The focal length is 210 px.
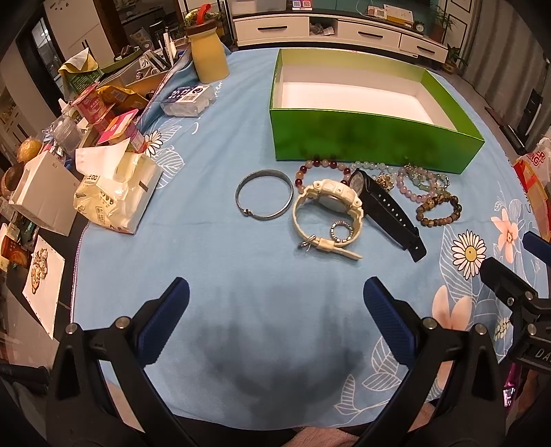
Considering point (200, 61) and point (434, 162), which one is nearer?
point (434, 162)

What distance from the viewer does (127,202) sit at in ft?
0.647

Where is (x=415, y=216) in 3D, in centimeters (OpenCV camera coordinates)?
(15.6, -0.2, 19.9)

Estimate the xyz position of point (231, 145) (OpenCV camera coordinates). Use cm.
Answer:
(-5.8, -9.6, 26.3)

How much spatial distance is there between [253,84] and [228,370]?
0.427 meters

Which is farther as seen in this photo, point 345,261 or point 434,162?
point 434,162

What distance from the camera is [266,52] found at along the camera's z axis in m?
0.419

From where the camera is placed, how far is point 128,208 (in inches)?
7.90

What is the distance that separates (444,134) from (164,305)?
28.8 centimetres

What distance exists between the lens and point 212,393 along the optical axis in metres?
0.136

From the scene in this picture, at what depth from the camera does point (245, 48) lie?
137.8 cm

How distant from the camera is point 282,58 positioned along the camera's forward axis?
0.285 m

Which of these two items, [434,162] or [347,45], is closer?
[434,162]

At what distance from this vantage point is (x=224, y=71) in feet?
1.179

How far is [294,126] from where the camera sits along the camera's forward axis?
0.196m

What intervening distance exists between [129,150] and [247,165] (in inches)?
7.81

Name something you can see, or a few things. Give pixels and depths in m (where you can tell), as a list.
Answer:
- brown lid [202, 28]
- flowered light-blue tablecloth [214, 241]: 0.205 m
- crumpled pale tissue pack [119, 193]: 0.189 m

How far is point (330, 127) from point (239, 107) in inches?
7.08
